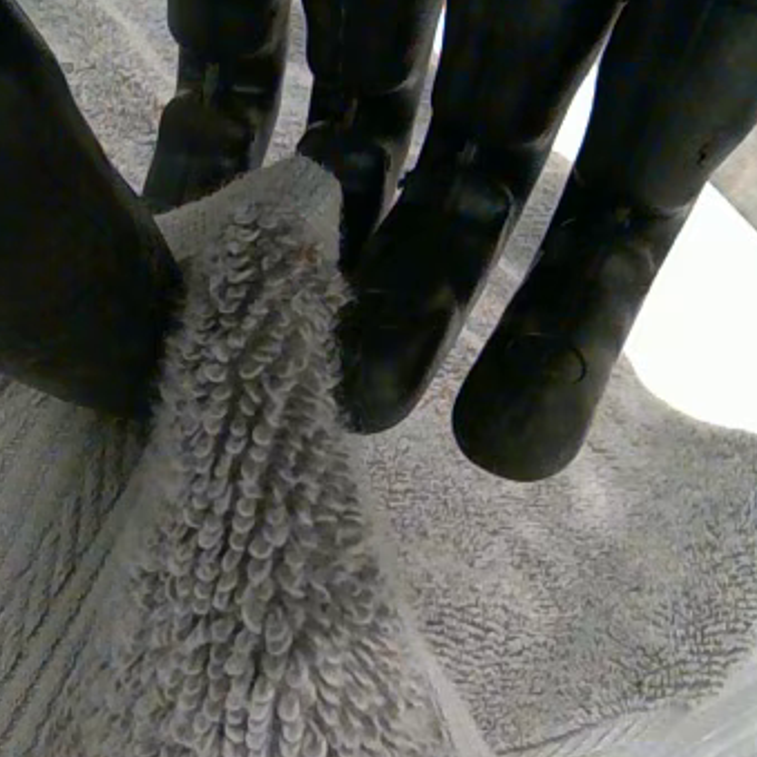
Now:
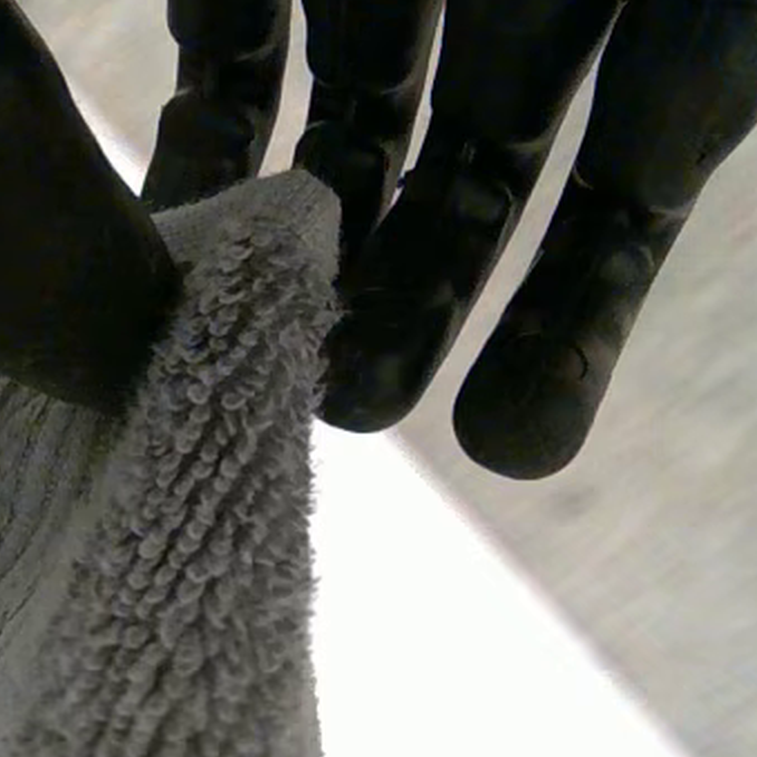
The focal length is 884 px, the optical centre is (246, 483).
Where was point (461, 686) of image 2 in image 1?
out of view
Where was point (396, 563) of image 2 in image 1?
out of view
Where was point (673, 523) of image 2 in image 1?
out of view
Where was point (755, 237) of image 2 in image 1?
out of view
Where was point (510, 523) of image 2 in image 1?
out of view
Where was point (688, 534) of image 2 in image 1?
out of view
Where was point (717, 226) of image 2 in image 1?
out of view
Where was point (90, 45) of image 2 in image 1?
out of view
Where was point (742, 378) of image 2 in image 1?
out of view
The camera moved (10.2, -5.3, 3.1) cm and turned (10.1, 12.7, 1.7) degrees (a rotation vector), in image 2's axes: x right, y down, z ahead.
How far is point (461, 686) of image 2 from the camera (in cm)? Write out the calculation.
Same point in image 1: out of view, so can't triangulate
Estimated depth ≈ 50.5 cm
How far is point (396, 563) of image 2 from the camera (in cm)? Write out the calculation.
Same point in image 1: out of view, so can't triangulate
Estimated depth ≈ 56.8 cm
